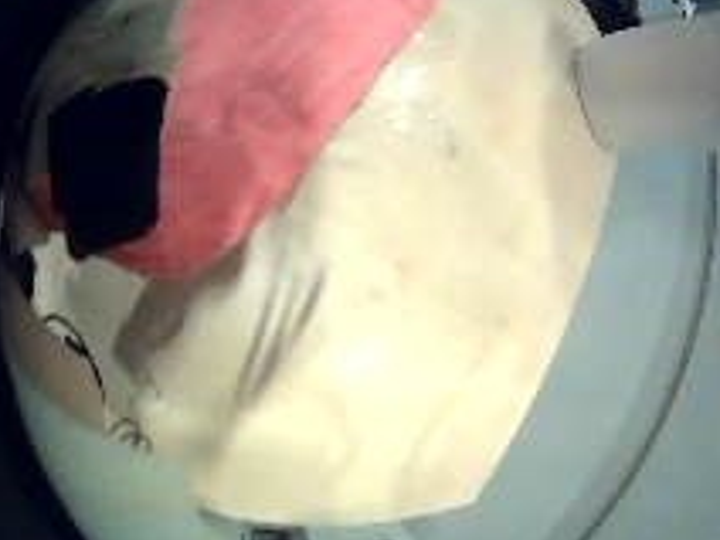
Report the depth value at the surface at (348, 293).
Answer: 16.4cm.
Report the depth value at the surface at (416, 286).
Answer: 17.6cm.
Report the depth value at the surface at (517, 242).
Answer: 19.6cm.
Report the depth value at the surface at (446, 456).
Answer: 22.2cm.
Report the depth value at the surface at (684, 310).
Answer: 27.1cm.
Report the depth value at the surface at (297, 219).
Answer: 14.7cm.
